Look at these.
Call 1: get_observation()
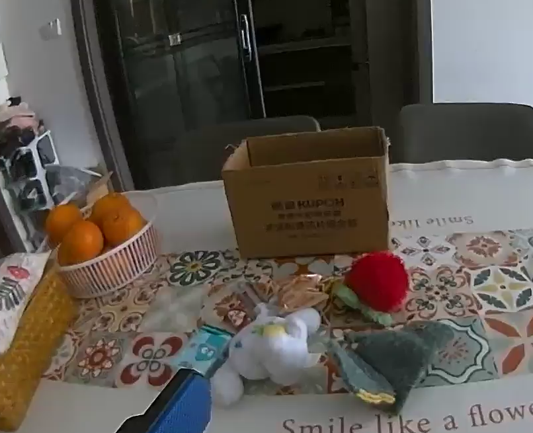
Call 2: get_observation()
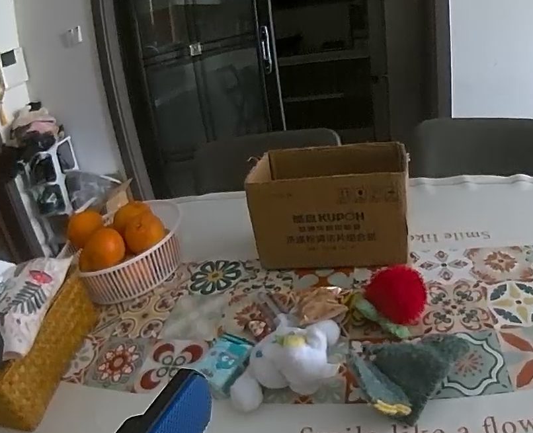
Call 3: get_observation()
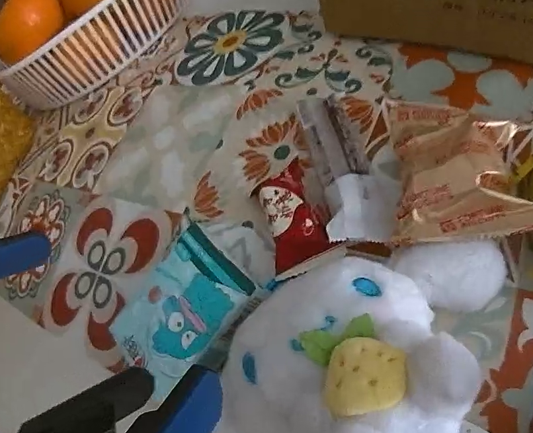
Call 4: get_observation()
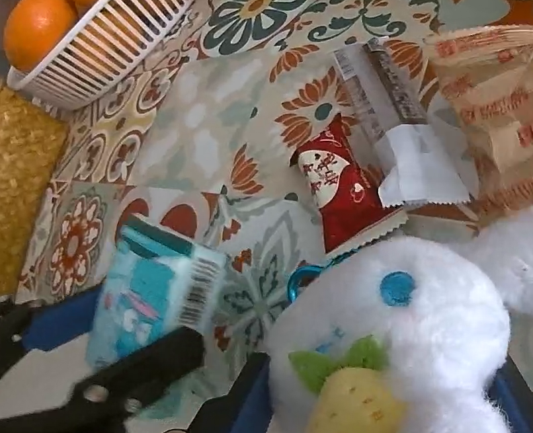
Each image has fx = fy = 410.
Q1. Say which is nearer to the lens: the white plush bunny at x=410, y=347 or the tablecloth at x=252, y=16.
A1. the white plush bunny

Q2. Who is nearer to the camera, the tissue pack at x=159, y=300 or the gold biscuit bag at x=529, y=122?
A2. the gold biscuit bag

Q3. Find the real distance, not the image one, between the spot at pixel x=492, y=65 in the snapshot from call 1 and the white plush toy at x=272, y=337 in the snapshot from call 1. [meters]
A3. 1.533 m

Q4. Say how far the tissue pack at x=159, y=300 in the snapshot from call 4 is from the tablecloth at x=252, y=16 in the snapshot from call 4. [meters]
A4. 0.218 m

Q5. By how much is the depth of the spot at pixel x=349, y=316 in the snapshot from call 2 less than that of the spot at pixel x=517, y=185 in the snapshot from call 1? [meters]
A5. 0.178 m

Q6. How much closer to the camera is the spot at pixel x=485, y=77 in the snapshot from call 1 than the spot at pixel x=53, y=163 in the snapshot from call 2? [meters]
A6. 0.432 m

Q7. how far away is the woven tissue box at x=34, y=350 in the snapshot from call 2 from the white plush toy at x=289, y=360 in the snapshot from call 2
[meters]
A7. 0.363 m

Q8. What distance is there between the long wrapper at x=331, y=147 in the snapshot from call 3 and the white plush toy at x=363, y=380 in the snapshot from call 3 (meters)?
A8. 0.127 m

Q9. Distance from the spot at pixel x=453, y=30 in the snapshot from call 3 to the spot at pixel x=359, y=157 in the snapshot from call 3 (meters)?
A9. 0.109 m

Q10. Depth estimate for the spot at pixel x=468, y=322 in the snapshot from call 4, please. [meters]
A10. 0.081 m

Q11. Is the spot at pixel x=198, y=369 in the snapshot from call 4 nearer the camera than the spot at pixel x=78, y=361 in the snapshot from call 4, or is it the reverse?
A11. the spot at pixel x=198, y=369 in the snapshot from call 4

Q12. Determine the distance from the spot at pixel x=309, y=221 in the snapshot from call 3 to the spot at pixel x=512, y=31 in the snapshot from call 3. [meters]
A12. 0.166 m

